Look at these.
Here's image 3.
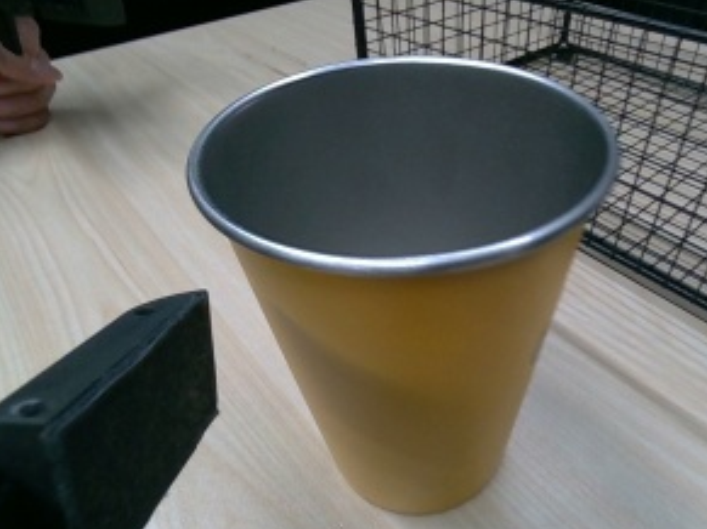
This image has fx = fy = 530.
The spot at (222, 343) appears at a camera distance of 22 cm.
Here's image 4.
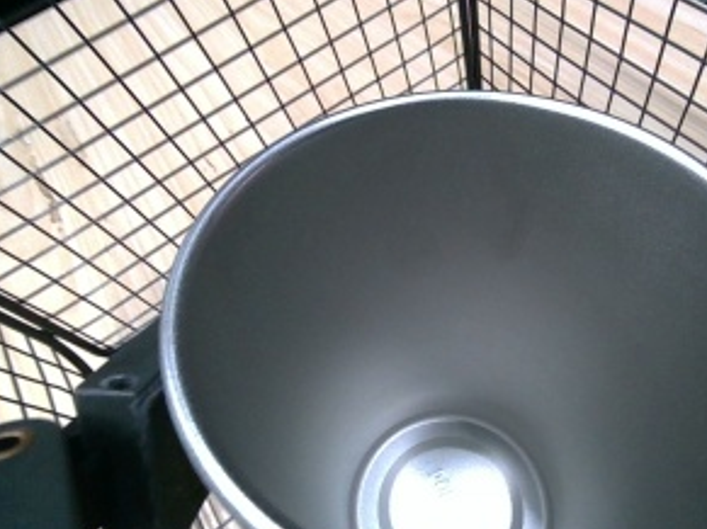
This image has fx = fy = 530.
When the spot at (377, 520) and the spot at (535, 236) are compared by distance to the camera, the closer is the spot at (535, 236).
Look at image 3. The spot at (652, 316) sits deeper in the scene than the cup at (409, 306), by 12 cm.
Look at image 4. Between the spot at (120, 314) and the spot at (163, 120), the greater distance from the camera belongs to the spot at (163, 120).
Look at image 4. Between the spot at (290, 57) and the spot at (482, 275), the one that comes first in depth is the spot at (482, 275).
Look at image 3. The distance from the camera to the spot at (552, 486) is 16 cm.
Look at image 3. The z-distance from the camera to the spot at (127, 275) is 26 cm.
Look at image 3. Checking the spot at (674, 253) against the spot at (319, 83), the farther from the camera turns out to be the spot at (674, 253).
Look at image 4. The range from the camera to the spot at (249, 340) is 9 cm.
